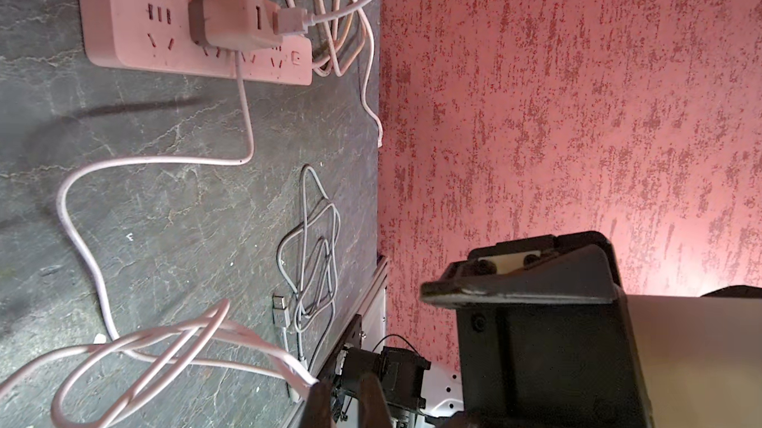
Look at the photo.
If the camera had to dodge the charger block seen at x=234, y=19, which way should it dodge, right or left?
right

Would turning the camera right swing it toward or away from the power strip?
away from

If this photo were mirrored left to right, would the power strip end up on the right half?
yes

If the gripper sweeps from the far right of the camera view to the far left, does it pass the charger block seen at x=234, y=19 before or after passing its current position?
after

